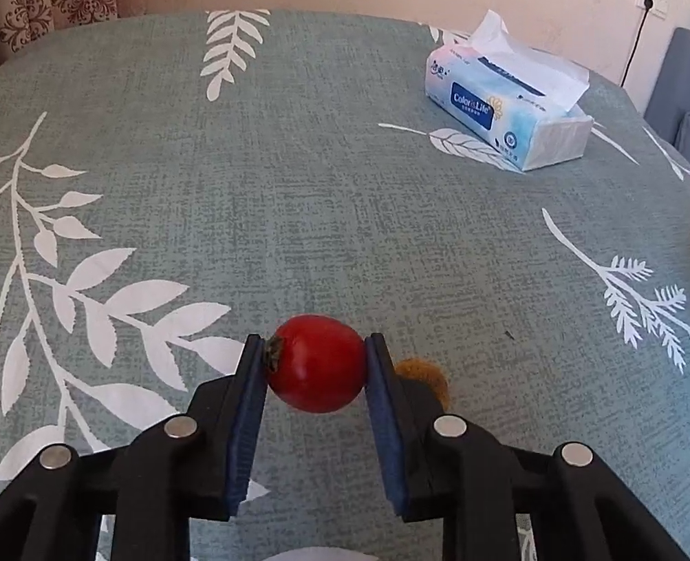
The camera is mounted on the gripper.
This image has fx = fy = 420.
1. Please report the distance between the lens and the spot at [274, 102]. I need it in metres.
0.295 metres
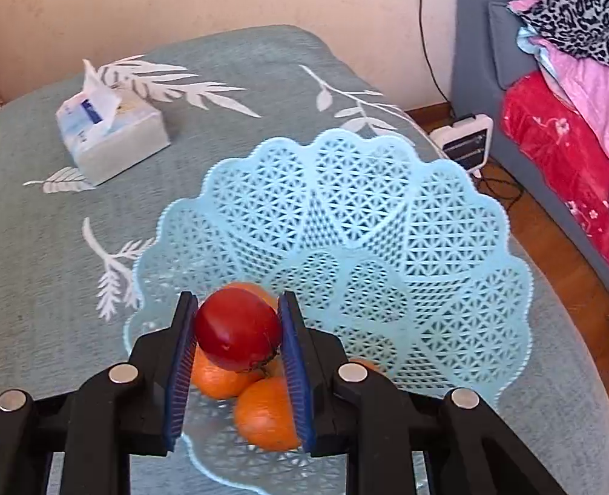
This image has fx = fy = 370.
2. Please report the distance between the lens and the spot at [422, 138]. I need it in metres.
0.325 metres
